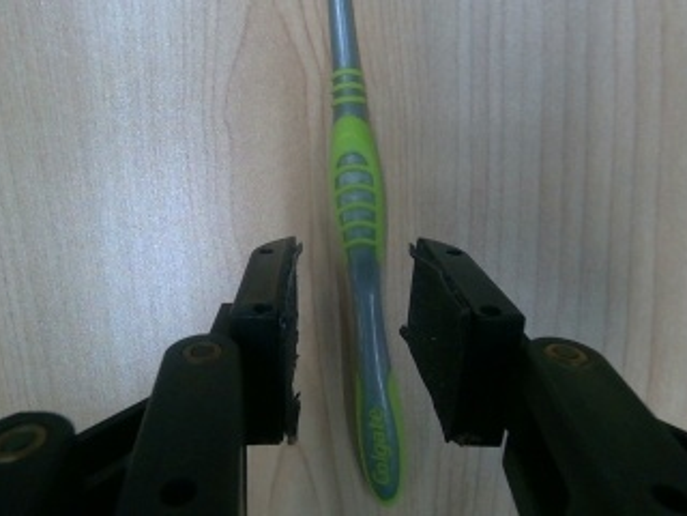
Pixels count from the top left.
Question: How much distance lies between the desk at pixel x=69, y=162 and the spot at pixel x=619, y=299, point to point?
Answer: Around 0.164 meters.

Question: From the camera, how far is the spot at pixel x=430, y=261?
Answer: It's 0.094 meters away.

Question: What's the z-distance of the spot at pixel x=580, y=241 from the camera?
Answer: It's 0.141 meters away.

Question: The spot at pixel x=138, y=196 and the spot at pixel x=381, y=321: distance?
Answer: It's about 0.076 meters.

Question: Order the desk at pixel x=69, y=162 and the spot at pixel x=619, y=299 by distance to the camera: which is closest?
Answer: The desk at pixel x=69, y=162 is nearer the lens.

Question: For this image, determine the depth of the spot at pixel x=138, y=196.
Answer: Depth: 0.126 meters.

